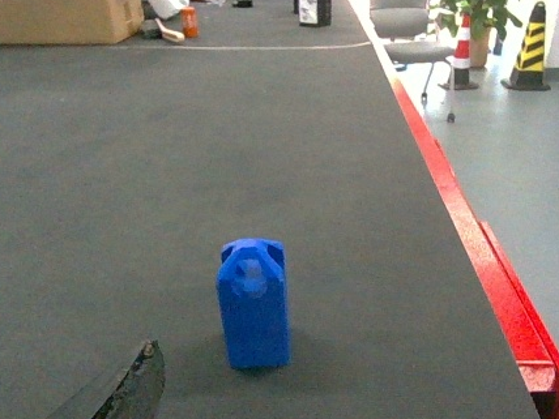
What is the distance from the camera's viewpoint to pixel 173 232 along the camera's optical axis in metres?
0.584

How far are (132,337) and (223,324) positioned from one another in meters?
0.103

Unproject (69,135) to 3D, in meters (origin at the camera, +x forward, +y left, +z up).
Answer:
(0.884, 0.338, 0.120)

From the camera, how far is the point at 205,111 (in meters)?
0.975

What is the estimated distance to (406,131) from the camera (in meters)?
0.852

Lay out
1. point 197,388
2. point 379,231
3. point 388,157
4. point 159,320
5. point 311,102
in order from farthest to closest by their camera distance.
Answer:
point 311,102 > point 388,157 > point 379,231 > point 159,320 > point 197,388

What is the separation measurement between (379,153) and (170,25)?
1.285 m

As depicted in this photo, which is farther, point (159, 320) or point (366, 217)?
point (366, 217)

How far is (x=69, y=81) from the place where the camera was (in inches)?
46.81

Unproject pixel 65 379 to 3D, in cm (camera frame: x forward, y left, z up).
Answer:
(39.2, 15.7, -12.6)

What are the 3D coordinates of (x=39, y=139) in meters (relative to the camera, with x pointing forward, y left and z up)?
(0.874, 0.381, 0.112)

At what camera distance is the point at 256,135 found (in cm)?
86.3

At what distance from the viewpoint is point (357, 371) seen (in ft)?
1.246

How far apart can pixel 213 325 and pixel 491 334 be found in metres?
0.229

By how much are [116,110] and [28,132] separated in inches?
6.24

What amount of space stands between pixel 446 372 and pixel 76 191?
20.38 inches

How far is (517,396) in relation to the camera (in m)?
0.348

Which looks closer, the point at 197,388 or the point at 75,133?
the point at 197,388

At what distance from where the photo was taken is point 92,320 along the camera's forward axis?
452 mm

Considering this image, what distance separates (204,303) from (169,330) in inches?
1.68

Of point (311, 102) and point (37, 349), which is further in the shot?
point (311, 102)

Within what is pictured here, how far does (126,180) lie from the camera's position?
71.7 cm

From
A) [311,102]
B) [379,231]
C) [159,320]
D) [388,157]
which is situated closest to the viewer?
[159,320]
